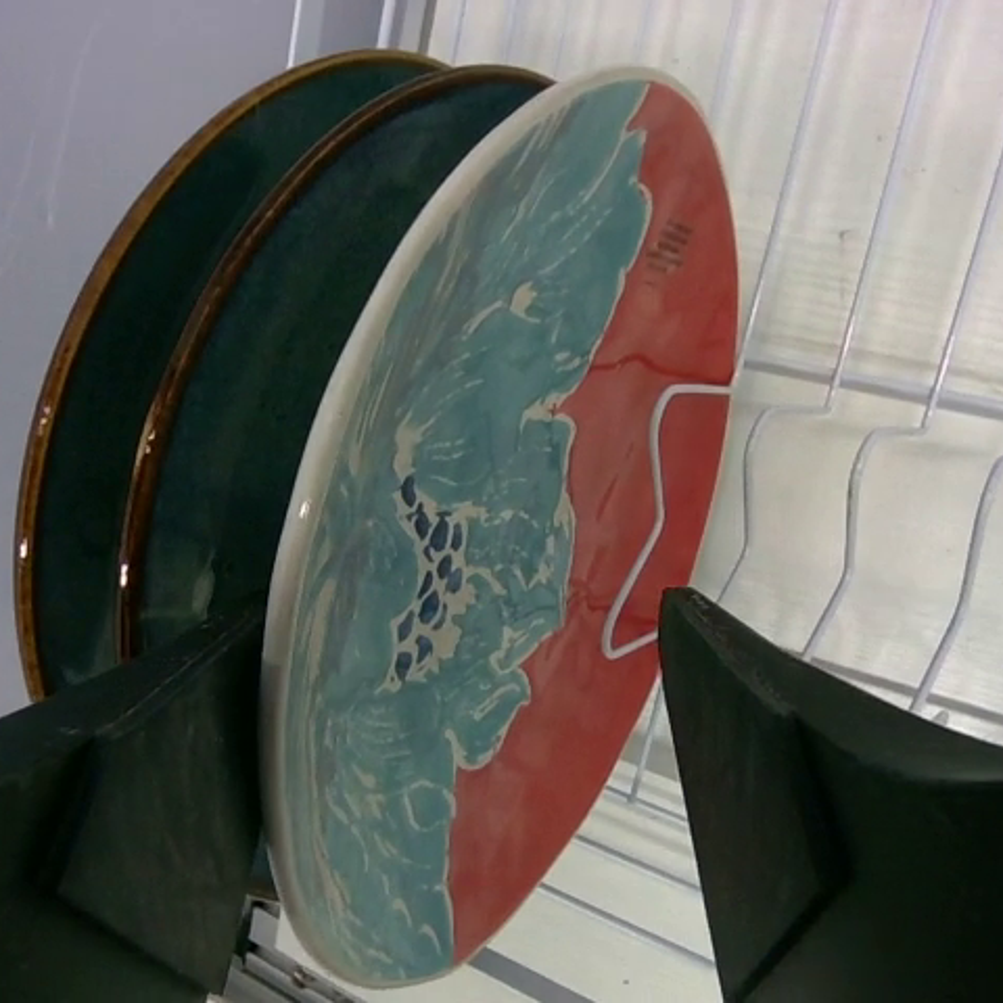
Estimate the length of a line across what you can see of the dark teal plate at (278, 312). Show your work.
Physical span: about 11.7 cm
Opposite edges: (120, 647), (439, 74)
Apparent span = sqrt((439 - 120)^2 + (647 - 74)^2) = 656 px
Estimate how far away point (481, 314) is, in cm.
15.0
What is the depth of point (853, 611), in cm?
28.9
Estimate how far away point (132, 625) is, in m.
0.130
